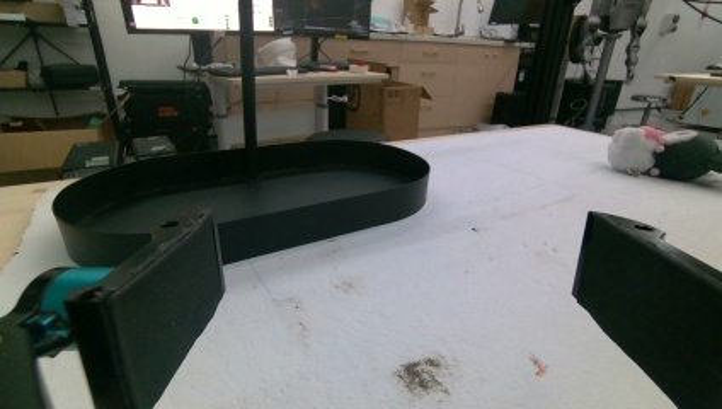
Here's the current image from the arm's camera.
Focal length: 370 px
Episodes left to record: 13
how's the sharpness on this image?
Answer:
A bit soft and grainy
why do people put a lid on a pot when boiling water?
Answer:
The lid traps heat and steam, so the water boils faster.
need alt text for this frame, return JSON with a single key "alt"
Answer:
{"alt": "Robot gripper view of a white table with a black oval tray and a plush toy in a workshop"}
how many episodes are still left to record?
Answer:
13 episodes
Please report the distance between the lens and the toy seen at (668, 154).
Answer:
It's about 424mm away.
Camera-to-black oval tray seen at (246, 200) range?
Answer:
About 331mm.
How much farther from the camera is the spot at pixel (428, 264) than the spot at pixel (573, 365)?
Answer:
75mm farther.
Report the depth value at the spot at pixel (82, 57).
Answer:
Approximately 2452mm.
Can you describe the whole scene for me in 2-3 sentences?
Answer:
Two black gripper fingers reach over a white table surface with some dark smudges on it. A black oval tray with a raised rim sits on the left, and a plush toy lies at the far right. Behind the table is a cluttered lab or workshop with monitors, wooden drawers and cardboard boxes.
